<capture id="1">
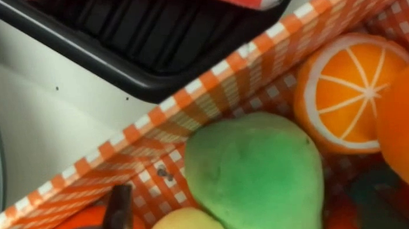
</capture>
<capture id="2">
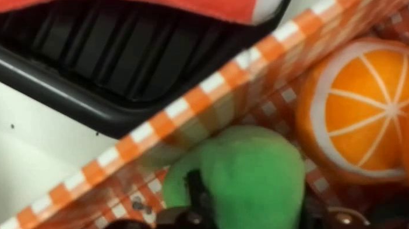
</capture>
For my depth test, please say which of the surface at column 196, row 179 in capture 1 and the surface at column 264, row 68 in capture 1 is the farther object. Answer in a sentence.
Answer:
Seen from the camera, of the surface at column 196, row 179 in capture 1 and the surface at column 264, row 68 in capture 1 the further one is the surface at column 196, row 179 in capture 1.
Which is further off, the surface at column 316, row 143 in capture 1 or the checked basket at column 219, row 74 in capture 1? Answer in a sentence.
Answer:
Between the surface at column 316, row 143 in capture 1 and the checked basket at column 219, row 74 in capture 1, the greater distance from the camera belongs to the surface at column 316, row 143 in capture 1.
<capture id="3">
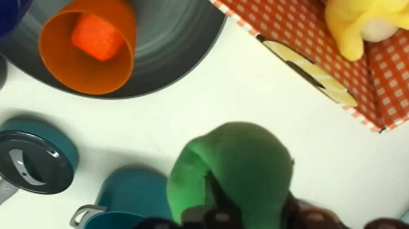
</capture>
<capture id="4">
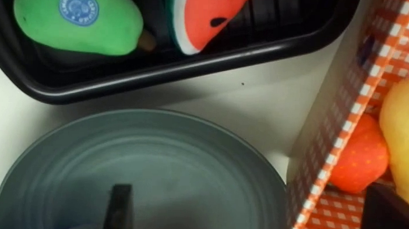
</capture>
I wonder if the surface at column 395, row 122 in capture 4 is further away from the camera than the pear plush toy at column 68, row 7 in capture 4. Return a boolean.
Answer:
True
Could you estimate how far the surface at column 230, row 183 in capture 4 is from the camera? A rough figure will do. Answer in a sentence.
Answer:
The surface at column 230, row 183 in capture 4 has a depth from the camera of 36 cm.
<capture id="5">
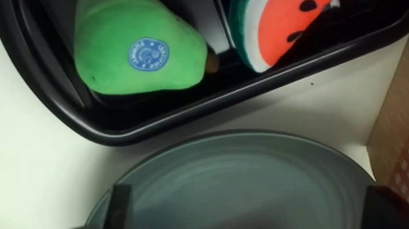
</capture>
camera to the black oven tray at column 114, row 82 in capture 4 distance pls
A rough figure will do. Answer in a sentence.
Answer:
The camera's distance to the black oven tray at column 114, row 82 in capture 4 comes out to 30 cm.
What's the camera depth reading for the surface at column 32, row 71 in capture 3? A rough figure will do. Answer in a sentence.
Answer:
The picture puts the surface at column 32, row 71 in capture 3 at a depth of 42 cm.
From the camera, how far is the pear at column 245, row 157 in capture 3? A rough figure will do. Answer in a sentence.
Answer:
Measured from the camera, the pear at column 245, row 157 in capture 3 is 15 cm away.
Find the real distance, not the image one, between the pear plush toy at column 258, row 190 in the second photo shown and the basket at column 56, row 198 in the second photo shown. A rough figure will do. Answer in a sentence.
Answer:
In the real scene, the pear plush toy at column 258, row 190 in the second photo shown and the basket at column 56, row 198 in the second photo shown are separated by 7 cm, point to point.
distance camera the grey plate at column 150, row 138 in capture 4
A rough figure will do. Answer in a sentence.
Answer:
The range from the camera to the grey plate at column 150, row 138 in capture 4 is 34 cm.
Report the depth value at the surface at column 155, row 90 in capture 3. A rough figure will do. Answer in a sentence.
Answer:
The distance between the lens and the surface at column 155, row 90 in capture 3 is 42 cm.
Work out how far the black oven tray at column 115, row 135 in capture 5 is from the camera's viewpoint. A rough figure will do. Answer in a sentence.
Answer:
Looking through the camera, the black oven tray at column 115, row 135 in capture 5 is about 29 cm away.
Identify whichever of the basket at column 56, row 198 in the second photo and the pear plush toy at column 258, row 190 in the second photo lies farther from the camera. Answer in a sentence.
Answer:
Between the basket at column 56, row 198 in the second photo and the pear plush toy at column 258, row 190 in the second photo, the greater distance from the camera belongs to the pear plush toy.
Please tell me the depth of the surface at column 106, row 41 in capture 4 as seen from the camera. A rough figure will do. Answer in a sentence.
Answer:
Looking through the camera, the surface at column 106, row 41 in capture 4 is about 26 cm away.
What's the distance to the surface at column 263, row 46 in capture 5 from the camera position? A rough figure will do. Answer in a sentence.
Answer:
Seen from the camera, the surface at column 263, row 46 in capture 5 lies at a depth of 25 cm.
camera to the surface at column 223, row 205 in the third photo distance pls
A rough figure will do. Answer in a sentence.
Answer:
Measured from the camera, the surface at column 223, row 205 in the third photo is 14 cm away.
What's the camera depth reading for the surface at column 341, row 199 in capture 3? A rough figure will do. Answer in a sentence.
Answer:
The range from the camera to the surface at column 341, row 199 in capture 3 is 55 cm.
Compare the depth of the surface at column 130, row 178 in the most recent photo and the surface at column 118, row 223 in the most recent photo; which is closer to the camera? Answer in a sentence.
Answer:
Weighing the surface at column 130, row 178 in the most recent photo against the surface at column 118, row 223 in the most recent photo for camera distance, the nearer is the surface at column 118, row 223 in the most recent photo.
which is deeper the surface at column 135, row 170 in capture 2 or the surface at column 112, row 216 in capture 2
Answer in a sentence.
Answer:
Of the surface at column 135, row 170 in capture 2 and the surface at column 112, row 216 in capture 2, the more distant from the viewpoint is the surface at column 112, row 216 in capture 2.
